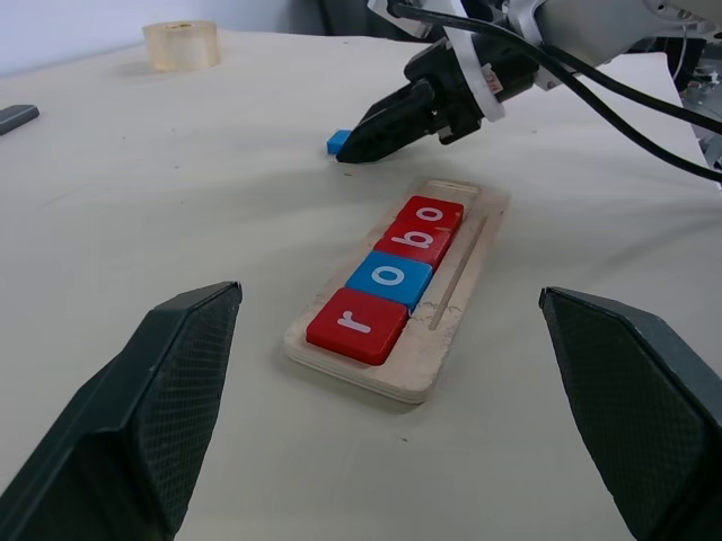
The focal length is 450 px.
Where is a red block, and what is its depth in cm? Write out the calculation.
Pixel: (359, 326)
Opposite edges: (320, 311), (397, 339)
Apparent size = sqrt((397 - 320)^2 + (339 - 311)^2) = 82 px
Actual size ≈ 3.4 cm
Depth = focal length * actual size / apparent size = 450 * 3.4 / 82 = 18.7 cm
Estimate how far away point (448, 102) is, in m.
0.29
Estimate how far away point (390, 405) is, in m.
0.17
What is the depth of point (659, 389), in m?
0.06
